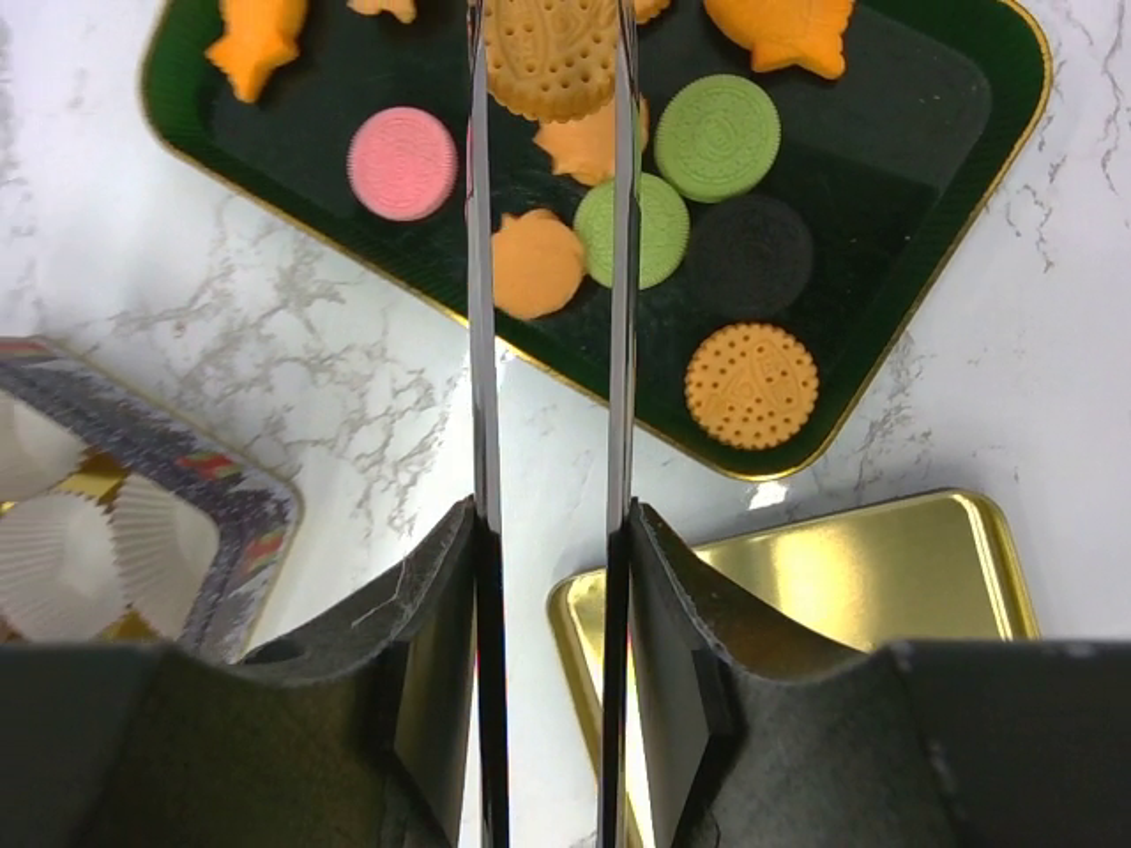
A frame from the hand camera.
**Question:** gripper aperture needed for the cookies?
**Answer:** Roughly 4.7 cm.

